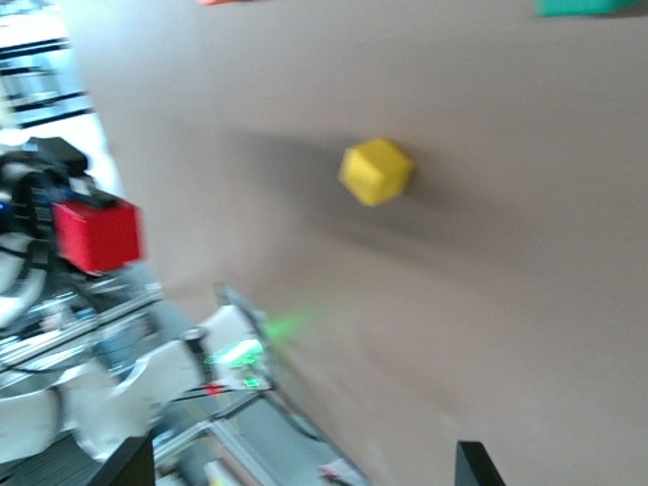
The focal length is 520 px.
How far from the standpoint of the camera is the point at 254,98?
0.775m

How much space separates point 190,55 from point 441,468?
0.780 meters

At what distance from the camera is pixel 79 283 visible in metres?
0.529

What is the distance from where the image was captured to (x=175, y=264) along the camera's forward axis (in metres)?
1.429

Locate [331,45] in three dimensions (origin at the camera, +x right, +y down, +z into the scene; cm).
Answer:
(0.9, -22.6, 59.8)

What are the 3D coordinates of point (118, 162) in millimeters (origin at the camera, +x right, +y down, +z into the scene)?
(-580, -226, 1484)

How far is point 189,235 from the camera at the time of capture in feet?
4.079

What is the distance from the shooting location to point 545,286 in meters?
0.486

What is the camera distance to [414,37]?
50.0 centimetres

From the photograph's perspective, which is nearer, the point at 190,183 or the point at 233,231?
the point at 233,231

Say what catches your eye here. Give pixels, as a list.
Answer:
- red block (97, 235)

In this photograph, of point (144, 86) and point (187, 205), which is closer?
point (144, 86)

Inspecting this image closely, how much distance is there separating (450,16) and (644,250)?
25.9 centimetres

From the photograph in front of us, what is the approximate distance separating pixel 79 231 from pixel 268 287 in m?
0.568

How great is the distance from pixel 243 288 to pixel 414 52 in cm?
71.3

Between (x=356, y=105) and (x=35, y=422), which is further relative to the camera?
(x=35, y=422)

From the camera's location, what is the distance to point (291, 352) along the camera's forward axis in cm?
103.6

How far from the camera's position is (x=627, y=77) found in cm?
36.3
